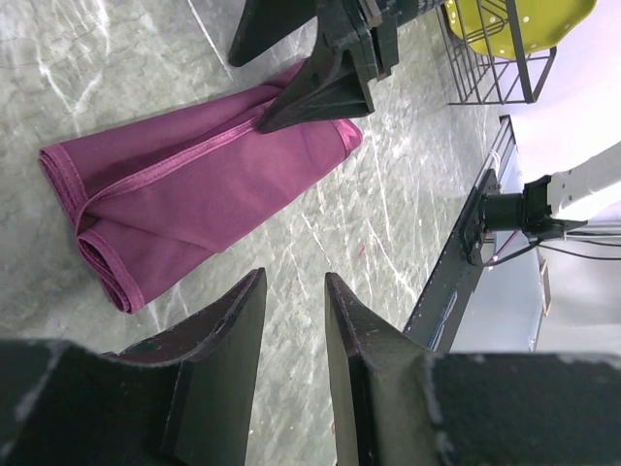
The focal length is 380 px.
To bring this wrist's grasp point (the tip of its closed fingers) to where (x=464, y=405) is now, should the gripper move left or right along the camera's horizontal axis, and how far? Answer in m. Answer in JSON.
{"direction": "right", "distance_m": 0.018}

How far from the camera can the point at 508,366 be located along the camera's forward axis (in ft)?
0.11

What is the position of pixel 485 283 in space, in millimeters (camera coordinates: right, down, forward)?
(315, 86, 674)

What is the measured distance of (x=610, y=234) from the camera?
826 millimetres

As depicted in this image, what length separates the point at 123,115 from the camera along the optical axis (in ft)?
0.71

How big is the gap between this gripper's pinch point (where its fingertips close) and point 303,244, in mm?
179

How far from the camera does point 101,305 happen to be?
0.679 ft

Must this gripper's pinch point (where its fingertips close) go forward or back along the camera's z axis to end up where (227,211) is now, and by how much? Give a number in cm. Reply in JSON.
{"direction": "forward", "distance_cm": 10.4}

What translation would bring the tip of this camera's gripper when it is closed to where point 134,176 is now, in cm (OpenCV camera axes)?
(-8.4, -4.8, 4.5)

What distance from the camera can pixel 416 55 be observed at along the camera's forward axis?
1.625 ft

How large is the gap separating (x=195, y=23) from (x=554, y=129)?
792 mm

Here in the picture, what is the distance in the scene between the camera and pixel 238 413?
9.2cm

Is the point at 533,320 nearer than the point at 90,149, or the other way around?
the point at 90,149

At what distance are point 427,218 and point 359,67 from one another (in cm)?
35.2

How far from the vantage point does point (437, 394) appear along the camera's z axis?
0.102ft

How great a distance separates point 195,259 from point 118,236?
0.05 m

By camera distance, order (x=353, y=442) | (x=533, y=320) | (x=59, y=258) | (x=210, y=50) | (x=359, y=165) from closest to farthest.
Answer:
(x=353, y=442) < (x=59, y=258) < (x=210, y=50) < (x=359, y=165) < (x=533, y=320)

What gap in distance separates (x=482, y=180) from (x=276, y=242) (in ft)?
1.67

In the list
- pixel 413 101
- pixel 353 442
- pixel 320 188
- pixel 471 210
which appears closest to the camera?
pixel 353 442

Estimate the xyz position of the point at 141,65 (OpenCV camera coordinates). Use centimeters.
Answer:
(-10.1, -10.2, 22.6)

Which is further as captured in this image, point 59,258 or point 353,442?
point 59,258

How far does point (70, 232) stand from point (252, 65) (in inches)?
7.02

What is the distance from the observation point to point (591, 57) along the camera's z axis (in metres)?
0.67

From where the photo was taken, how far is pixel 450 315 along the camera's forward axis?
548mm

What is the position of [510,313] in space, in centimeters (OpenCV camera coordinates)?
(42.6, 16.4, 79.7)

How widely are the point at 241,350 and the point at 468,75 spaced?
0.67 m

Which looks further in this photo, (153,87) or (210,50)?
(210,50)
